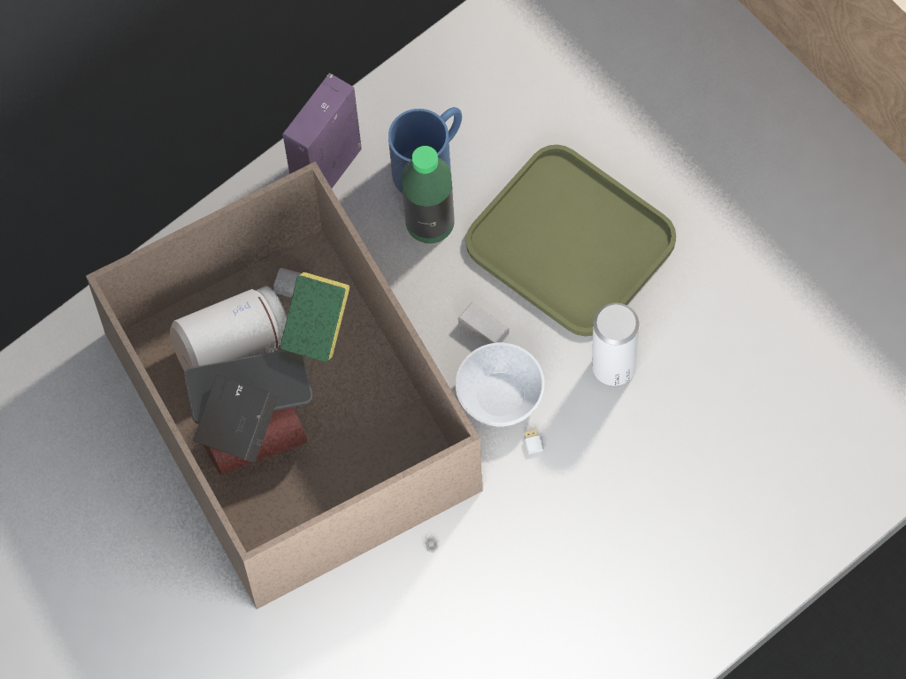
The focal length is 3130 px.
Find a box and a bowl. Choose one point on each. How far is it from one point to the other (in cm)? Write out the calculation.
Box: pixel (235, 418), depth ≈ 358.5 cm
Bowl: pixel (500, 384), depth ≈ 372.8 cm
Gap in the image plane ≈ 30.8 cm
Depth gap = 372.8 − 358.5 = 14.3 cm
Distance = √(gap in the image plane² + depth gap²) = √(30.8² + 14.3²) = 34.0 cm
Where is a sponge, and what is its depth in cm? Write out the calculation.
Location: (314, 316)
Opposite edges: (304, 355), (324, 277)
Span in pixels = √((324 − 304)² + (355 − 277)²) = 81 px
Actual span ≈ 9.5 cm
Distance = focal length × actual span ÷ span in pixels = 3130 × 9.5 ÷ 81 = 367.1 cm
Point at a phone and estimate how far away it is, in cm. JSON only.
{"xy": [256, 373], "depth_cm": 363.4}
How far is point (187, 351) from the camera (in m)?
3.668
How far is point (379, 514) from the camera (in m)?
3.569
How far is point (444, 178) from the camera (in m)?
3.691
